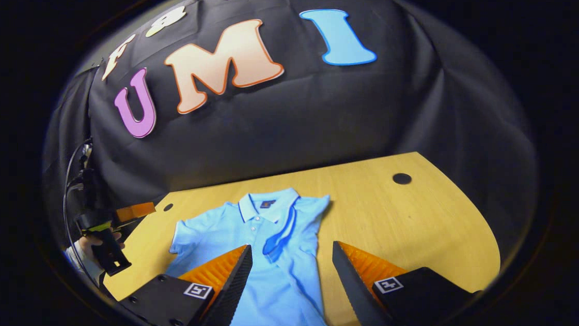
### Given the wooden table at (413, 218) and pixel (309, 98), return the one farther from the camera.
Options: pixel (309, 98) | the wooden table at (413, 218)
pixel (309, 98)

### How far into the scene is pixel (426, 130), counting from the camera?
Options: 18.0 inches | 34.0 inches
18.0 inches

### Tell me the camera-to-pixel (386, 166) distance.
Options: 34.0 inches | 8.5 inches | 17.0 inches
17.0 inches

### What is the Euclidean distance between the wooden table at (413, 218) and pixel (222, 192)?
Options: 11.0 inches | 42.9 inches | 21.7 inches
21.7 inches

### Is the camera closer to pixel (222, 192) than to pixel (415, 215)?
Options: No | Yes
No

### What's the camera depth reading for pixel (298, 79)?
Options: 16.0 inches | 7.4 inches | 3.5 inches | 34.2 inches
16.0 inches

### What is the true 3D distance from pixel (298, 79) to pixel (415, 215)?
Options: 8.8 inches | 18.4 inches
18.4 inches

